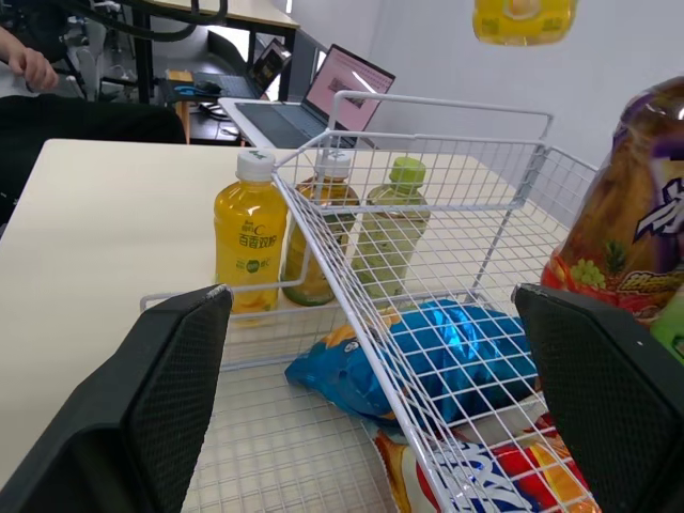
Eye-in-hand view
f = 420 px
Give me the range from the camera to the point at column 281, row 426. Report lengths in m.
approx. 0.29 meters

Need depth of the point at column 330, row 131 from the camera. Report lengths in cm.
approx. 24 centimeters

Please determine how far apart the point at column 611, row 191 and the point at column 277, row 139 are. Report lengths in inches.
approx. 38 inches

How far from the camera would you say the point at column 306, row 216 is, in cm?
approx. 23 centimeters

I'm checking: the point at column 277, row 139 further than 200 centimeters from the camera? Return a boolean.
false

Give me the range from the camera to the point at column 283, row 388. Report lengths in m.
approx. 0.32 meters

